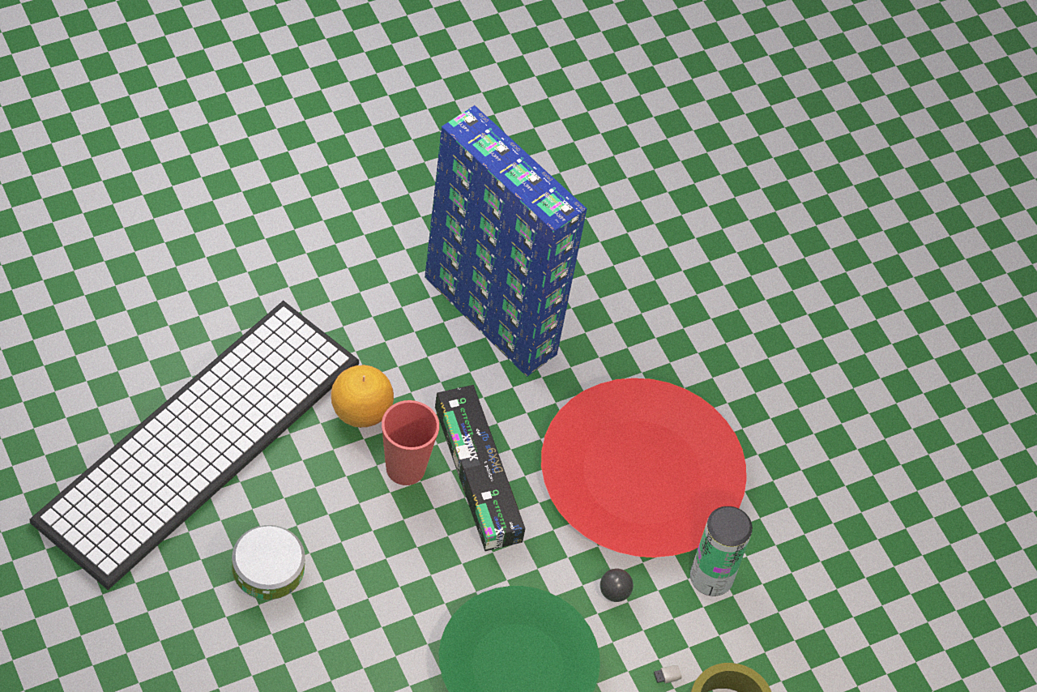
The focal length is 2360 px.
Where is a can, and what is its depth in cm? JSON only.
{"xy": [268, 562], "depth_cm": 275.1}
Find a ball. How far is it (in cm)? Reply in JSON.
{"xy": [616, 585], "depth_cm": 277.7}
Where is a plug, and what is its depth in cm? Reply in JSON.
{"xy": [667, 674], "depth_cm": 275.0}
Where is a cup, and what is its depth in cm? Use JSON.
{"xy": [408, 440], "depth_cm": 286.9}
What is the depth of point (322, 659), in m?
2.728
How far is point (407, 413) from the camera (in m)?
2.827
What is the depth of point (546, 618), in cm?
277.4
